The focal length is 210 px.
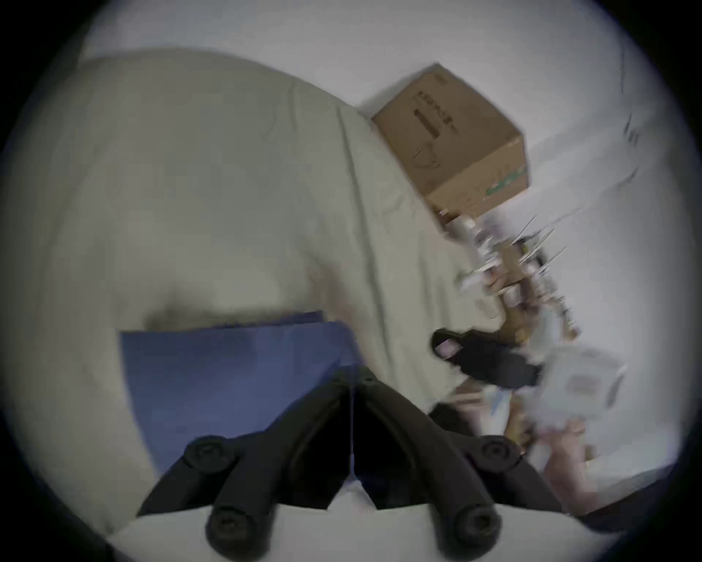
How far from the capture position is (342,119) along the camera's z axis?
605 millimetres

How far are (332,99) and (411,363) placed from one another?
3.311ft

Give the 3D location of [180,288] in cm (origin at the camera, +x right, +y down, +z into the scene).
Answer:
(-16.6, 0.6, 15.9)

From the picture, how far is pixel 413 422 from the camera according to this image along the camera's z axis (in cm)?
5.9

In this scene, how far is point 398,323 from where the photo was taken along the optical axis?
0.337 meters

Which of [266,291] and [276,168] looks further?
[276,168]

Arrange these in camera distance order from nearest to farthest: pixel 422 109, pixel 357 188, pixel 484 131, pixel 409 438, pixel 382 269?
pixel 409 438
pixel 382 269
pixel 357 188
pixel 484 131
pixel 422 109

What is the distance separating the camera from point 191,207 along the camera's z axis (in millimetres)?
188

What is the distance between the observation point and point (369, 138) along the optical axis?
0.669 meters

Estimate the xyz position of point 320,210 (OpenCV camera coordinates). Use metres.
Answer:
(-0.051, -0.119, 0.328)

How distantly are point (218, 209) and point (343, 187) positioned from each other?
26.0cm

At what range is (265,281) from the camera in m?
0.224

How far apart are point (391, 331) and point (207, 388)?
0.261m

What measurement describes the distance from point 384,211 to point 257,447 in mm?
489

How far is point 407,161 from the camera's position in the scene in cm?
78.0

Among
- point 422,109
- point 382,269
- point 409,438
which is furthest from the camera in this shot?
point 422,109

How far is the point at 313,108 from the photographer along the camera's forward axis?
0.499 meters

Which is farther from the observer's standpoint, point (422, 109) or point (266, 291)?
point (422, 109)

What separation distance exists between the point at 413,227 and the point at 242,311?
0.488 metres

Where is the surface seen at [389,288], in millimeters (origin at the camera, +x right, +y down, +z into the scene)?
(67, 12, 360)

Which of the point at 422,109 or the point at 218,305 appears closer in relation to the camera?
the point at 218,305

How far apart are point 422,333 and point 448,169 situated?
2.093 ft

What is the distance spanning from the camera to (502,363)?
150 mm
